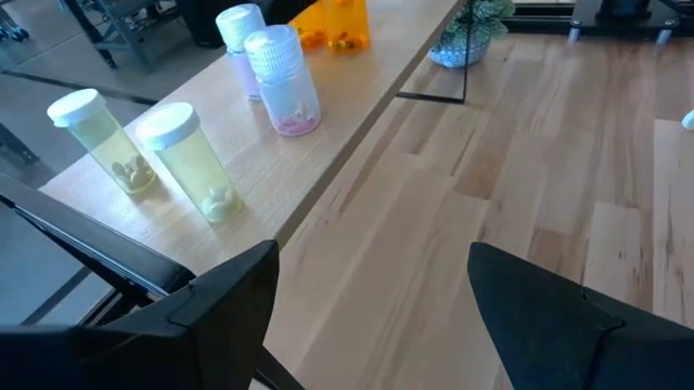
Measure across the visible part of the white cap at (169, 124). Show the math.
Real span ≈ 2.5 cm
Edges: (140, 139), (194, 112)
Apparent span = sqrt((194 - 140)^2 + (139 - 112)^2) = 60 px
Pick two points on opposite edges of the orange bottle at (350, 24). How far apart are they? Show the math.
Real span ≈ 3.5 cm
Edges: (327, 27), (368, 23)
Apparent span = sqrt((368 - 327)^2 + (27 - 23)^2) = 41 px
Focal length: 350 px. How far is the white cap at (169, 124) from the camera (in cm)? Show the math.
Distance = focal length * real span / apparent span = 350 * 2.5 / 60 = 14.6 cm
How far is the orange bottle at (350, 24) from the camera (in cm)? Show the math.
Distance = focal length * real span / apparent span = 350 * 3.5 / 41 = 29.9 cm
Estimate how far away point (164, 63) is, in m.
3.135
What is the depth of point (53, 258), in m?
1.661
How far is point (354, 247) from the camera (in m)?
0.340
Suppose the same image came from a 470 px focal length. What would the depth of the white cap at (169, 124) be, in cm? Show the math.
Distance = focal length * real span / apparent span = 470 * 2.5 / 60 = 19.6 cm
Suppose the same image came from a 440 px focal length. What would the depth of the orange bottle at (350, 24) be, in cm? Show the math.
Distance = focal length * real span / apparent span = 440 * 3.5 / 41 = 37.6 cm
